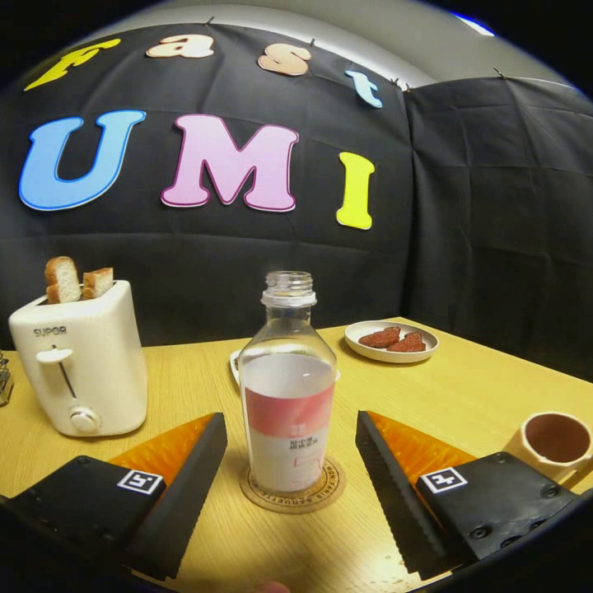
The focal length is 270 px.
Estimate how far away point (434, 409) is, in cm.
31.4
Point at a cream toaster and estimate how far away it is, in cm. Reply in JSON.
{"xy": [83, 366], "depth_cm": 17.0}
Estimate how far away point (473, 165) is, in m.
0.78
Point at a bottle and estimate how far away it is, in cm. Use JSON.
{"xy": [287, 387], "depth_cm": 13.8}
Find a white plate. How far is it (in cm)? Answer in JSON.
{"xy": [392, 350], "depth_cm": 48.3}
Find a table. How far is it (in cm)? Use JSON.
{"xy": [472, 394], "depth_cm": 34.3}
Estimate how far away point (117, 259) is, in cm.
44.9
